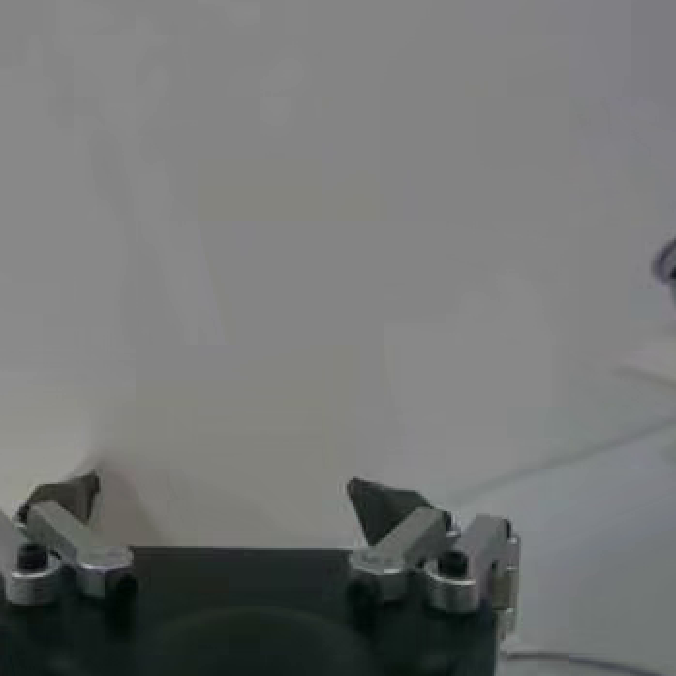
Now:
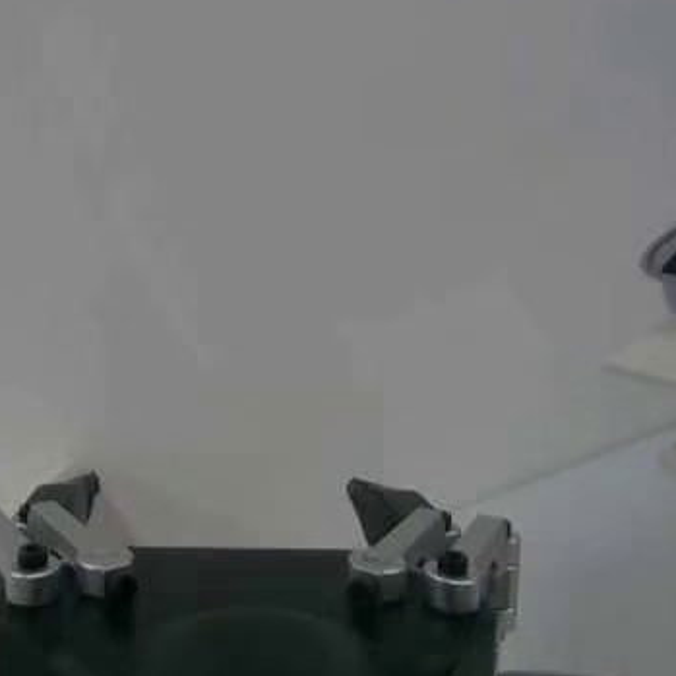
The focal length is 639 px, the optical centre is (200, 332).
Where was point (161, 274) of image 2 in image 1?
[181, 270]
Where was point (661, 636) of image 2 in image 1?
[665, 622]
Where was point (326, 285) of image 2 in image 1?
[342, 283]
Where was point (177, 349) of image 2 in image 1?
[195, 344]
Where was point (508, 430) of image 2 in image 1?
[518, 425]
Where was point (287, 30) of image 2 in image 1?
[307, 33]
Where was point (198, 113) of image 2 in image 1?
[219, 114]
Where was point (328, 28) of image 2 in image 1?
[347, 31]
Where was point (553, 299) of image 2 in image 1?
[563, 298]
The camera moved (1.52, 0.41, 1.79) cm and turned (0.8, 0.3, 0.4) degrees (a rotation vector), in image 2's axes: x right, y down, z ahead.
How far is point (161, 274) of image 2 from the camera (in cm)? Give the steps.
Same point in image 1: (181, 270)
Lens distortion: small
With the camera's turn undone = (181, 270) rotated by (-0.8, -0.3, -0.4) degrees = (177, 279)
Shift in x = 177 - 161 = 16 px
Pixels from centre = 177 - 200 = -23 px
Depth = (focal length * move right - pixels from centre * move ahead) / shift = (639 * 1.52 - (-23) * 1.79) / 16 = (971.28 - (-41.17)) / 16 = 1012.45 / 16 = 63.3 cm
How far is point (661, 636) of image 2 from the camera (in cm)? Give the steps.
Same point in image 1: (665, 622)
Lens distortion: small
With the camera's turn undone = (665, 622) rotated by (-0.8, -0.3, -0.4) degrees = (665, 628)
Shift in y = 628 - 636 = -8 px, too small to triangulate
Depth ≈ 38.5 cm
